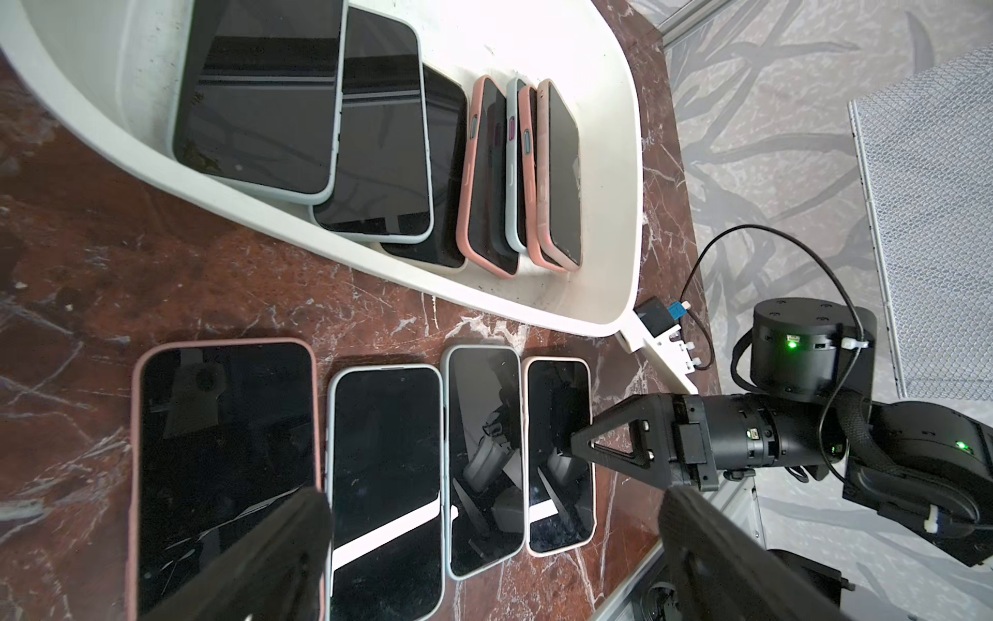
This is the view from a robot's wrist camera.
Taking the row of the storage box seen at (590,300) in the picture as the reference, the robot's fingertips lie below it.
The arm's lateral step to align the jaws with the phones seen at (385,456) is 6.8 cm to the left.
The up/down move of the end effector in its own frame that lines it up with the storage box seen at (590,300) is 4.7 cm down.
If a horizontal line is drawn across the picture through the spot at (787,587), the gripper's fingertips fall above it.
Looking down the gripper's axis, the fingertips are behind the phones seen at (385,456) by 9.2 cm.
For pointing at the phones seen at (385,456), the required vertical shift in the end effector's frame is down.
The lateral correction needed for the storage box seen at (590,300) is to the right.
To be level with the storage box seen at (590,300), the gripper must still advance 22.0 cm.
